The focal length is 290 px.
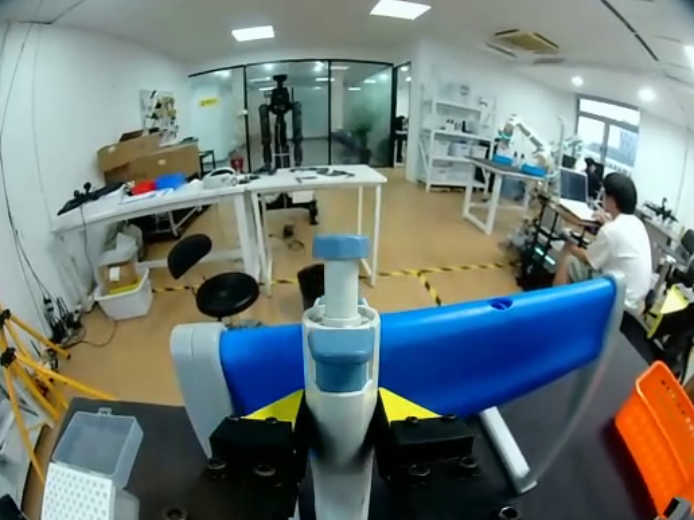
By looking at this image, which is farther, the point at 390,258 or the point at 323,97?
the point at 323,97

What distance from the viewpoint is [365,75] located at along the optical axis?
4804 millimetres

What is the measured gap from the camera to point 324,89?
15.770 ft

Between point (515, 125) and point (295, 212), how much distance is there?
2.54 meters

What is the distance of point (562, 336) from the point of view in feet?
0.45

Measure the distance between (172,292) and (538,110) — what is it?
614.5 centimetres

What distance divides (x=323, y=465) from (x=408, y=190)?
172.09 inches

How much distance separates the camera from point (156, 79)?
9.621ft

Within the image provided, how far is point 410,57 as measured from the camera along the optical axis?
3.86 m

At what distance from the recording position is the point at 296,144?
2810 mm

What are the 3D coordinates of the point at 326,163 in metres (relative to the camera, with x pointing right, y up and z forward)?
(-0.410, 1.969, 5.553)

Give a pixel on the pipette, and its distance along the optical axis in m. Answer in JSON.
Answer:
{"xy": [339, 354], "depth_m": 0.079}

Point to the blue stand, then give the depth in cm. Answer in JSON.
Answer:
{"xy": [500, 344], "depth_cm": 12.4}

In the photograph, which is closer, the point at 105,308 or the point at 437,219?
the point at 105,308

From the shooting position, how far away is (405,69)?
183.80 inches

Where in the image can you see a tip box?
[89, 476]

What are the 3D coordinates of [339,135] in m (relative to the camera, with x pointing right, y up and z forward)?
(-0.134, 2.506, 5.325)

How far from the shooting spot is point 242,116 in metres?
4.77

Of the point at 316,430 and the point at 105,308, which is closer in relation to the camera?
the point at 316,430

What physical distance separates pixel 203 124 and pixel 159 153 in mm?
3065
